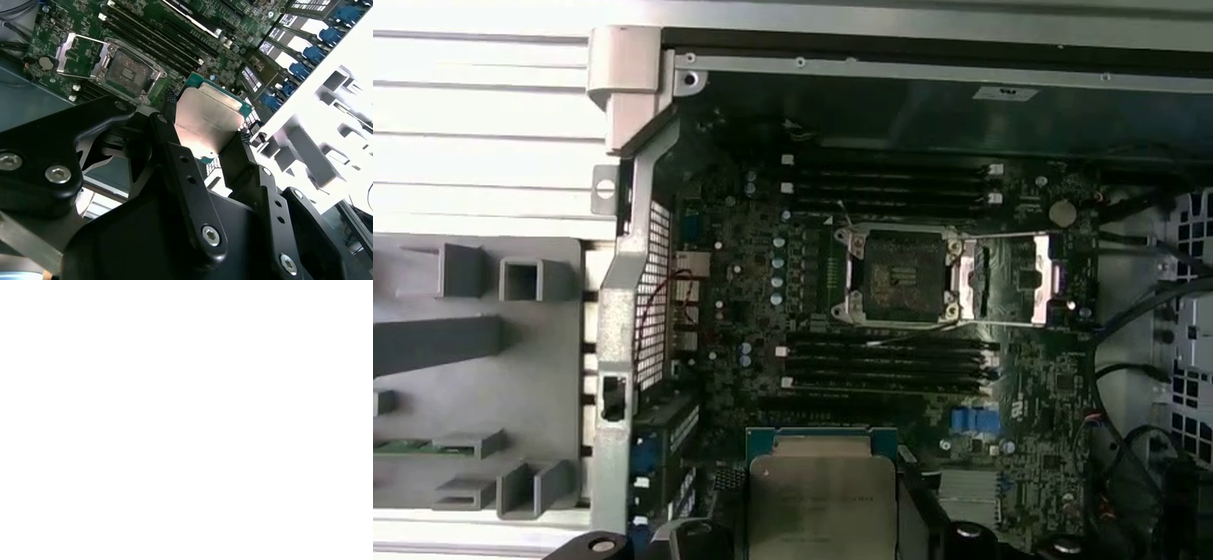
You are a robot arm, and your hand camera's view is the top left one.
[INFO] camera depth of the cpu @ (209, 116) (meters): 0.14
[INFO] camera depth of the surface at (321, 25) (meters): 0.32
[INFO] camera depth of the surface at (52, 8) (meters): 0.31
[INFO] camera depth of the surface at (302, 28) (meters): 0.33
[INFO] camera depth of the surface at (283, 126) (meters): 0.42
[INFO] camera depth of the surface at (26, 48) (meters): 0.35
